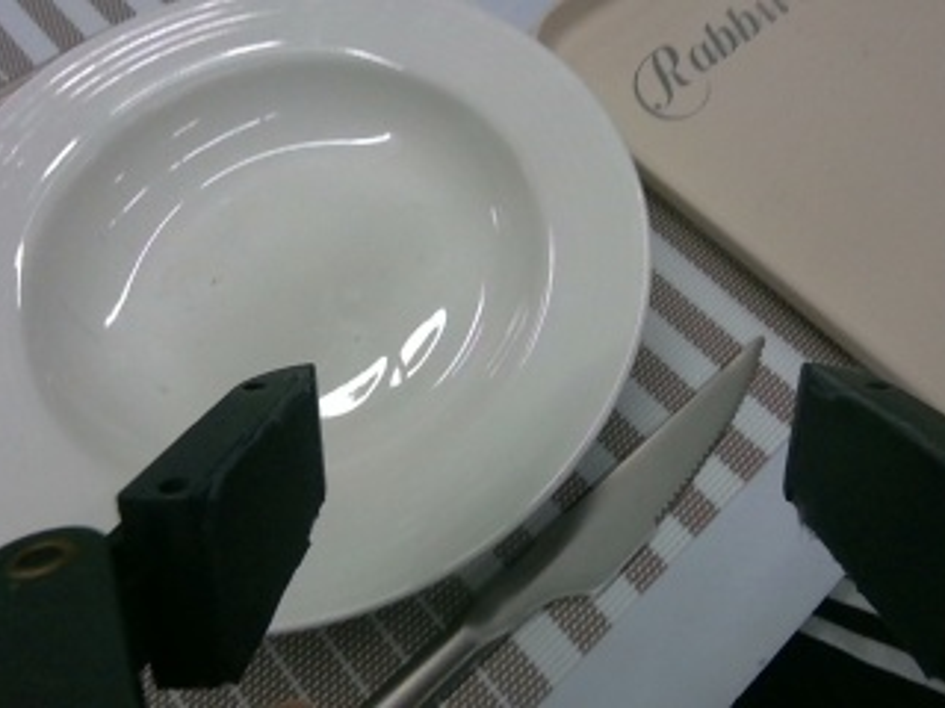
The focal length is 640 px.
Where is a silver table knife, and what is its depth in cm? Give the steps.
Pixel: (603, 511)
Edges: (558, 518), (614, 579)
Apparent span = √((614 − 558)² + (579 − 518)²) = 83 px
Physical span ≈ 2.3 cm
Distance from the camera = focal length × physical span / apparent span = 640 × 2.3 / 83 = 17.7 cm
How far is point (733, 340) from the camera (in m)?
0.209
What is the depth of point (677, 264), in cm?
21.9
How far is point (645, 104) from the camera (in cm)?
24.1
